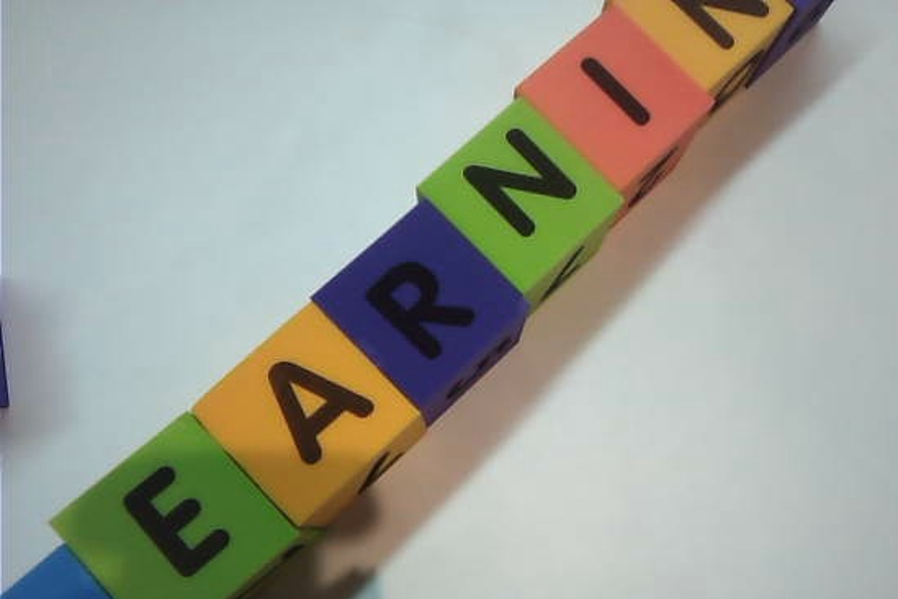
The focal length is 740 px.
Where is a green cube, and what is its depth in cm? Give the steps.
Position in the image: (517, 189)
Opposite edges: (479, 248), (577, 149)
Size in pixels = sqrt((577 - 479)**2 + (248 - 149)**2) = 139 px
Physical size ~ 4.5 cm
Depth = focal length * physical size / size in pixels = 740 * 4.5 / 139 = 24.0 cm
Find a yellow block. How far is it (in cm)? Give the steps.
Position in the image: (306, 413)
Opposite edges: (250, 474), (370, 363)
Size in pixels = sqrt((370 - 250)**2 + (474 - 363)**2) = 163 px
Physical size ~ 4.4 cm
Depth = focal length * physical size / size in pixels = 740 * 4.4 / 163 = 20.0 cm
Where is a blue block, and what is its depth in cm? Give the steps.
Position in the image: (434, 315)
Opposite edges: (371, 360), (484, 255)
Size in pixels = sqrt((484 - 371)**2 + (360 - 255)**2) = 154 px
Physical size ~ 4.5 cm
Depth = focal length * physical size / size in pixels = 740 * 4.5 / 154 = 21.6 cm
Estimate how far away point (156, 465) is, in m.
0.199
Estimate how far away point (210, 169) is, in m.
0.289
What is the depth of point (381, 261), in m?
0.217
